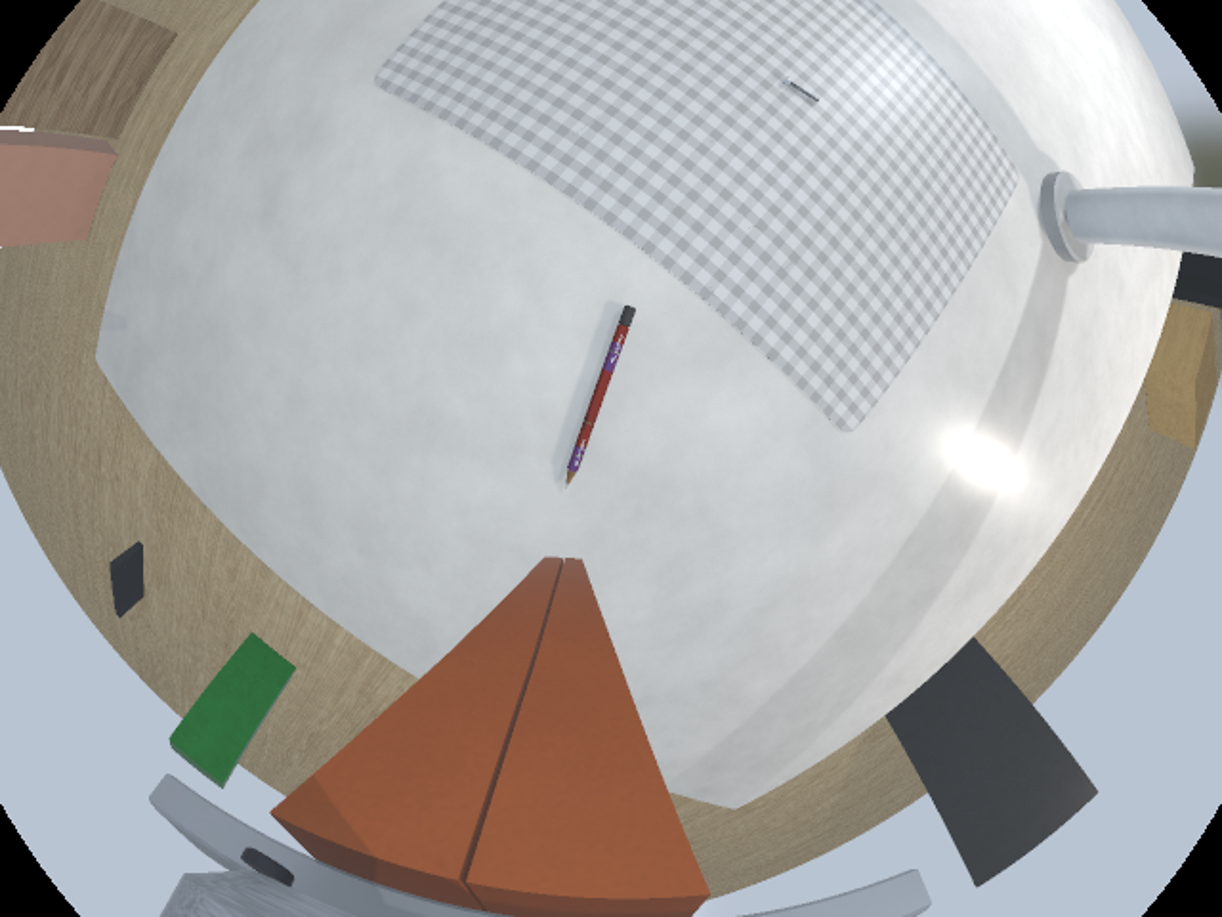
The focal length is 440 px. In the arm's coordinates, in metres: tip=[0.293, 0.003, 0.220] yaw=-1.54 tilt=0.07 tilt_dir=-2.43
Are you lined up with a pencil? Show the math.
Pencil: pixel (600, 390)
Where the gripper would land: (585, 405)
Offset right in the picture ≈ 0.008 m
Offset up in the picture ≈ 0.011 m
Picture right, in the arm's axes = (cos(yaw), sin(yaw)) = (cos(-1.54), sin(-1.54)) = (0.031, -1.000)
Picture up, in the arm's axes = (-sin(yaw), cos(yaw)) = (1.000, 0.031)
Move = offset right * picture right + offset up * picture up = 0.008 * (0.031, -1.000) + 0.011 * (1.000, 0.031) = (0.011, -0.008) m
Goal = tip + move = (0.293, 0.003) + (0.011, -0.008) = (0.304, -0.005) m
Distance to move = sqrt(0.011^2 + (-0.008)^2) = 0.014 m
Lined up (within 0.02 m)? 0.014 < 0.02, so yes
